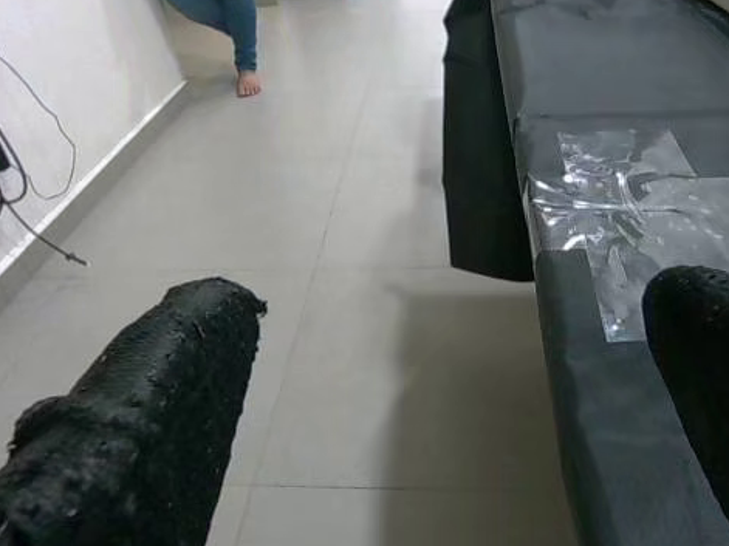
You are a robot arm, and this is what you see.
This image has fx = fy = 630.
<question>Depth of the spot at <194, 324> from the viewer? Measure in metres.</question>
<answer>0.080 m</answer>
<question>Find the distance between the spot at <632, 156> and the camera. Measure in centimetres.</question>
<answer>26.2 cm</answer>
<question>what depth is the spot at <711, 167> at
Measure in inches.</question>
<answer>9.7 in</answer>
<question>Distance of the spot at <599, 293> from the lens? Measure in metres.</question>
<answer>0.197 m</answer>
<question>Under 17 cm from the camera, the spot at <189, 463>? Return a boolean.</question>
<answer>true</answer>
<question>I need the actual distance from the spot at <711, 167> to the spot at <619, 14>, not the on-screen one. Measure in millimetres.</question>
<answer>222 mm</answer>
